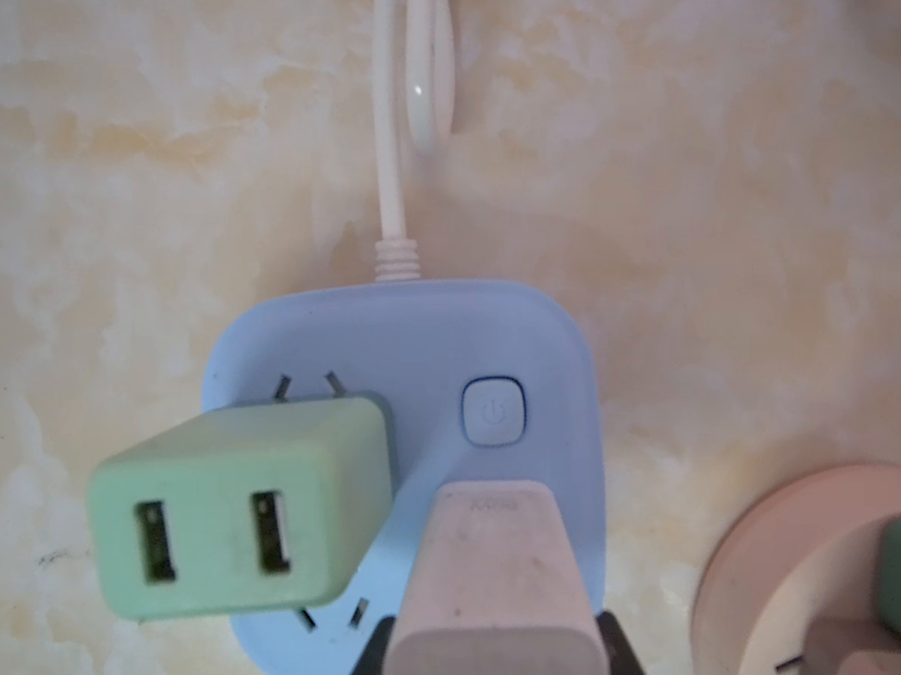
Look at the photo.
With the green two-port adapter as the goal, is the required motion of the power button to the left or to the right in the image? left
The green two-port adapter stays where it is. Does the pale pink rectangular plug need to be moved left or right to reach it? left
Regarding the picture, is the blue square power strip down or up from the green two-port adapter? up
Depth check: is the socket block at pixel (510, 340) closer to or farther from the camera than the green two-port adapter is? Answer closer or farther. farther
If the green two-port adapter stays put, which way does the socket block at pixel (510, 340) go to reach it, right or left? left
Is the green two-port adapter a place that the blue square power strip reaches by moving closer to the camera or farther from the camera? closer
